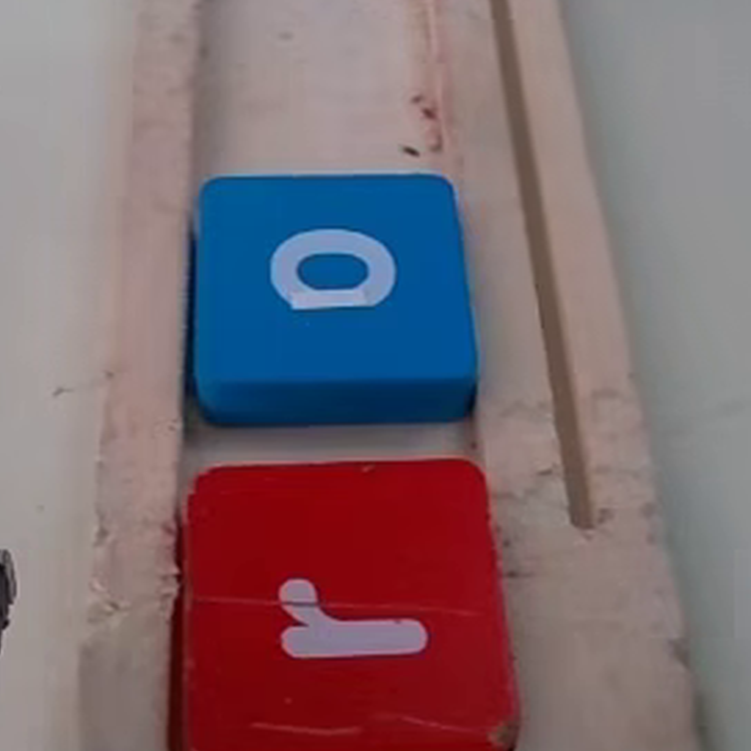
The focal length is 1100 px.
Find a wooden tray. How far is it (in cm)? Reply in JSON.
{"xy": [343, 1], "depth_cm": 16.4}
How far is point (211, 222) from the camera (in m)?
0.134
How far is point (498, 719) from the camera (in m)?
0.103
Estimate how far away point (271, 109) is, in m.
0.153
